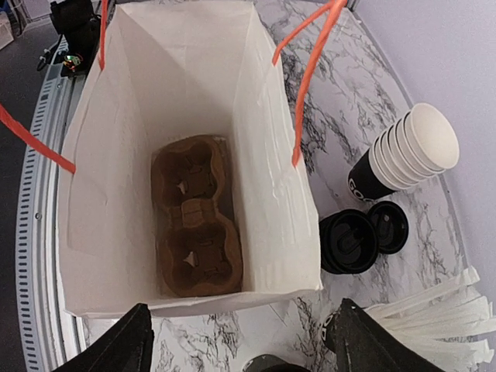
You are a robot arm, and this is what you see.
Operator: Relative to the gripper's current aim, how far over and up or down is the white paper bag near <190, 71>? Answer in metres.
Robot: 0.050 left; 0.080 up
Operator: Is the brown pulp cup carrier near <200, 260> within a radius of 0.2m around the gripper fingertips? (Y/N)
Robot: N.
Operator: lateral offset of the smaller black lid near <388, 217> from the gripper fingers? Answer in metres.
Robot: 0.260 right
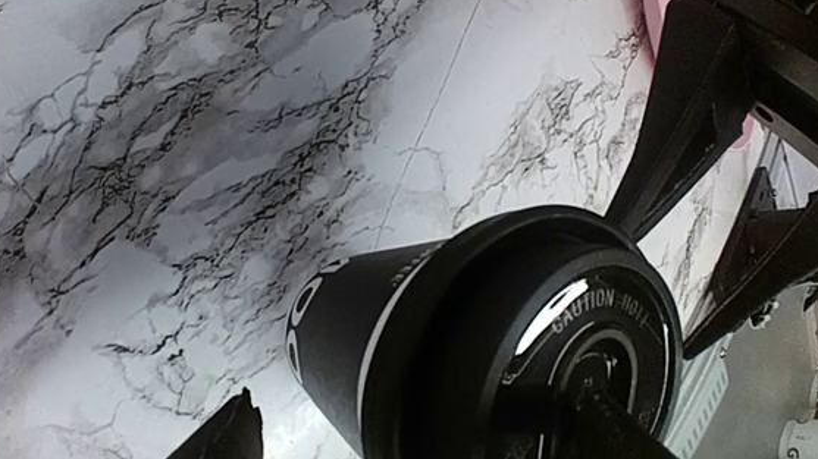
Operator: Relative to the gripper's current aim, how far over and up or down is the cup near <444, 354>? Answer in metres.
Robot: 0.005 right; 0.019 up
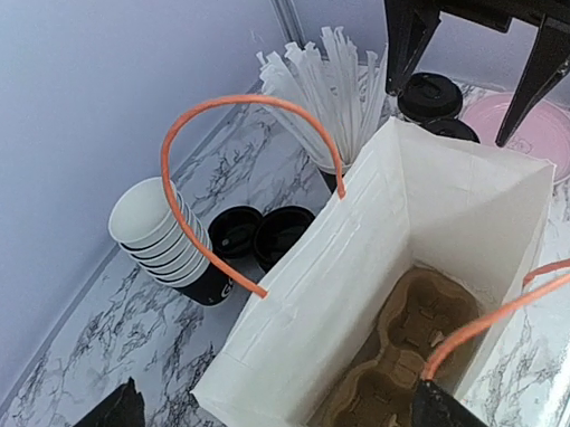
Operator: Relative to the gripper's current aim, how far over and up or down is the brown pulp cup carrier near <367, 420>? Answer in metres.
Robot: 0.099 right; 0.262 down
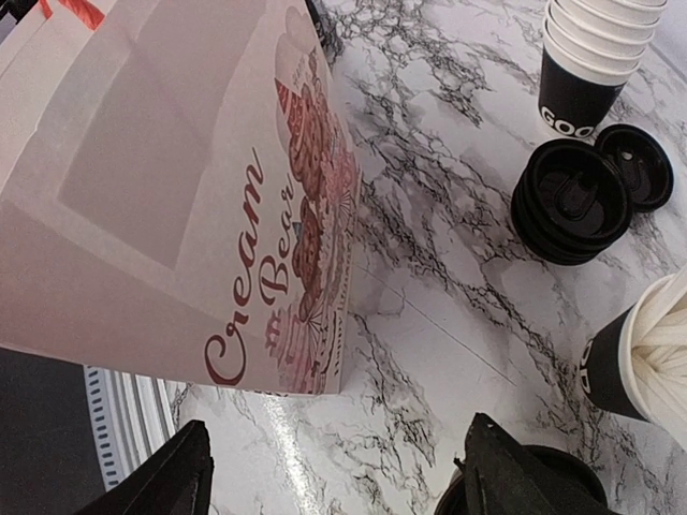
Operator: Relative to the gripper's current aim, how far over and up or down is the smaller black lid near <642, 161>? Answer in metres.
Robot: 0.301 right; 0.053 up
